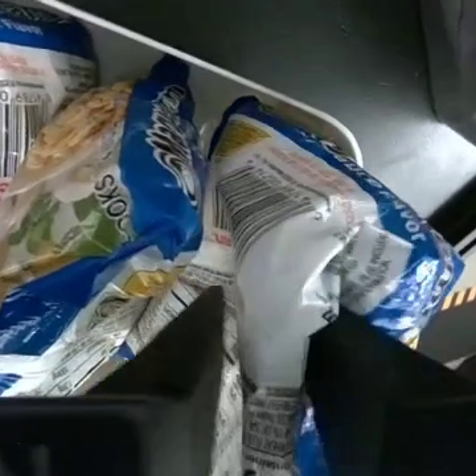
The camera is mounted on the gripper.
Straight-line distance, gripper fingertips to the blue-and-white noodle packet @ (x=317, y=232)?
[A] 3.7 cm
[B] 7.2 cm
[A] 3.7 cm

